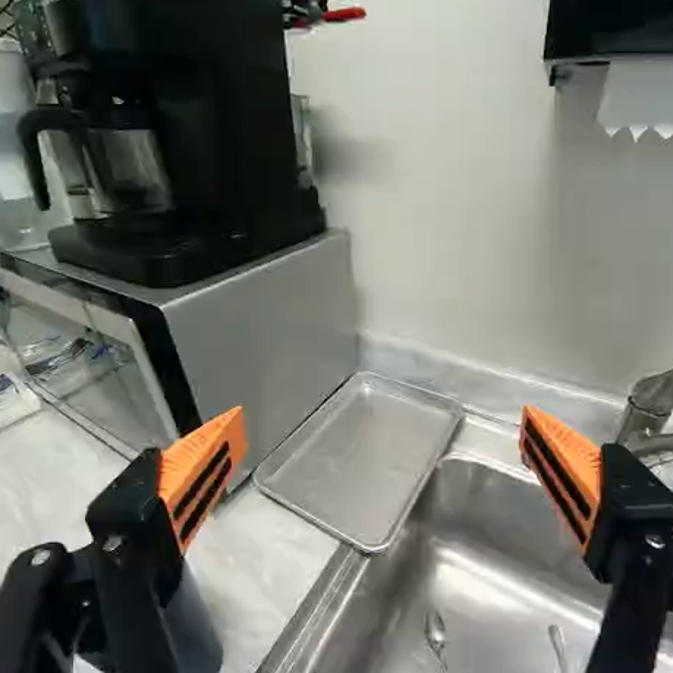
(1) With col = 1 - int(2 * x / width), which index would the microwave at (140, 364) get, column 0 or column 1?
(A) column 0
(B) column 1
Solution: (B)
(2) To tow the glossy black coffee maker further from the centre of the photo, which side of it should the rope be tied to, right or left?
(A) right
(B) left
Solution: (B)
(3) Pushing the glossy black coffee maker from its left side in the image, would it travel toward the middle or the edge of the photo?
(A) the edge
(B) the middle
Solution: (B)
